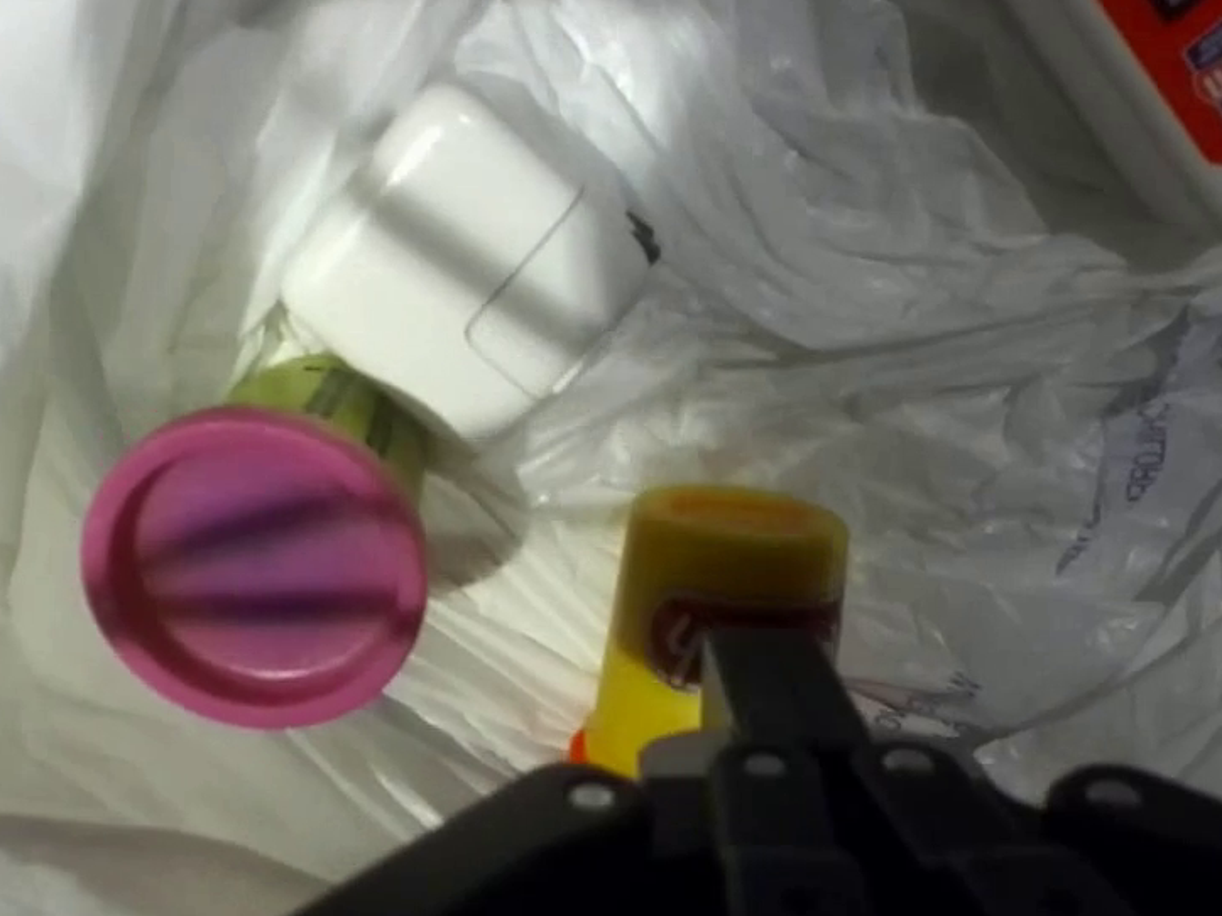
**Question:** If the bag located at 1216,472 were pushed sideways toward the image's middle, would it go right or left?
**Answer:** left

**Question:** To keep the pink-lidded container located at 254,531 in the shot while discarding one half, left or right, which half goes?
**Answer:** right

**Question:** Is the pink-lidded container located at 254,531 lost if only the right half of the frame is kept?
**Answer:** yes

